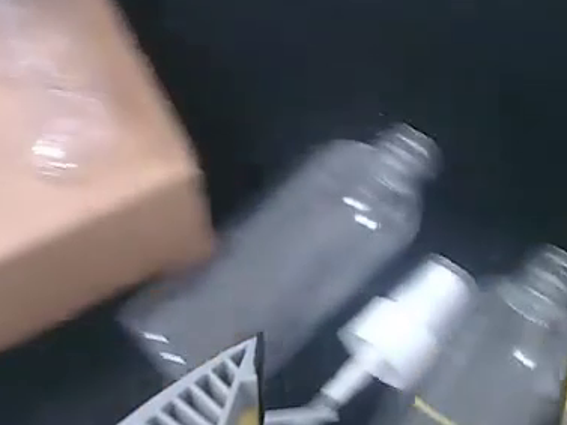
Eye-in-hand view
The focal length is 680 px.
Prompt: Of the surface at [17, 92] and the surface at [364, 409], which is a longer way from the camera?
A. the surface at [17, 92]
B. the surface at [364, 409]
Response: A.

Prompt: Please report the distance between the lens and the surface at [554, 179].
A. 554 mm
B. 257 mm
Response: B.

Prompt: What is the distance between the camera and the surface at [349, 45]?
A. 291 mm
B. 132 mm
Response: A.

Prompt: camera to the surface at [224, 379] distance pls
A. 28 mm
B. 117 mm
C. 58 mm
Response: B.

Prompt: Which is the more faraway one, the surface at [358, 123] or the surface at [385, 217]?
A. the surface at [358, 123]
B. the surface at [385, 217]
Response: A.

Prompt: If you measured straight from the surface at [364, 409] to the surface at [17, 92] with a ruler, what would you get?
A. 348 mm
B. 184 mm
C. 658 mm
Response: B.

Prompt: Checking: how far is the surface at [385, 217] from the surface at [554, 179]?
A. 56 mm
B. 157 mm
C. 111 mm
D. 79 mm
Response: D.

Prompt: Roughly how far is the surface at [349, 45] from the surface at [224, 379] in the actual scene?
A. 99 mm
B. 204 mm
Response: B.

